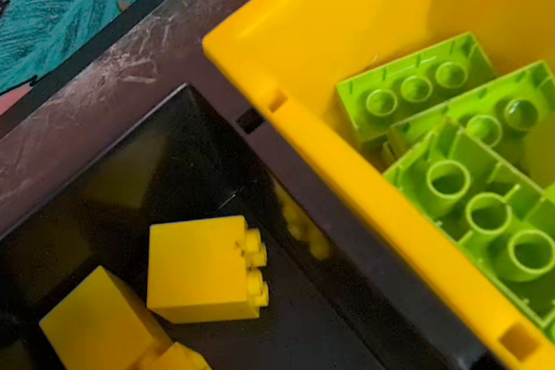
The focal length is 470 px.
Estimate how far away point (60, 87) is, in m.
0.293
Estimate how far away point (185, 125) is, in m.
0.162
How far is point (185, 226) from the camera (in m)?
0.185
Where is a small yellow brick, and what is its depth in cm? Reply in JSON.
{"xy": [104, 336], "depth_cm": 17.3}
